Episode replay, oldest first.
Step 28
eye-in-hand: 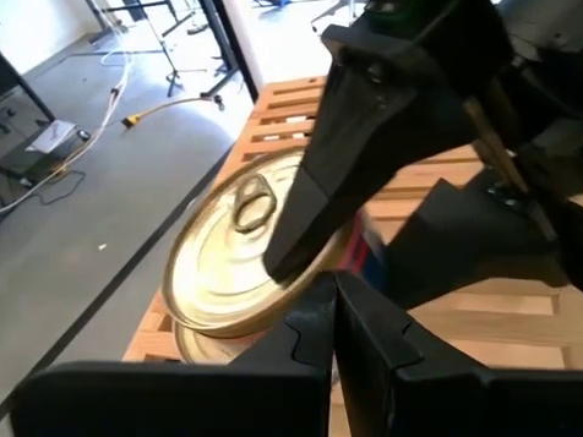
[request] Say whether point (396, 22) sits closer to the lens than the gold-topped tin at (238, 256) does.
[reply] yep
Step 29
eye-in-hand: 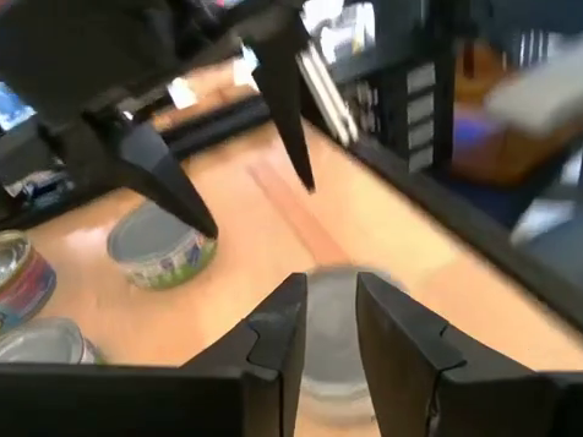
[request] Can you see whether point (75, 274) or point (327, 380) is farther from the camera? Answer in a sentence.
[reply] Point (75, 274) is the more distant one.
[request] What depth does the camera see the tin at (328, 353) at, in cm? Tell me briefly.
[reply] Around 23.0 cm.
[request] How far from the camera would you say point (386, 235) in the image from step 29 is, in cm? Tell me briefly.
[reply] Estimated at 29.7 cm.
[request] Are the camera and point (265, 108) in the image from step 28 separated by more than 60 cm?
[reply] nope
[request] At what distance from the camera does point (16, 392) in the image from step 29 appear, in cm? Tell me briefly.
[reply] Somewhere near 3.5 cm.
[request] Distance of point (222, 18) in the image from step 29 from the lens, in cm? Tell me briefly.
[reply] Around 16.7 cm.
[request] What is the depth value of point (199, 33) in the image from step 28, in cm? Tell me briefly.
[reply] Depth: 362.8 cm.
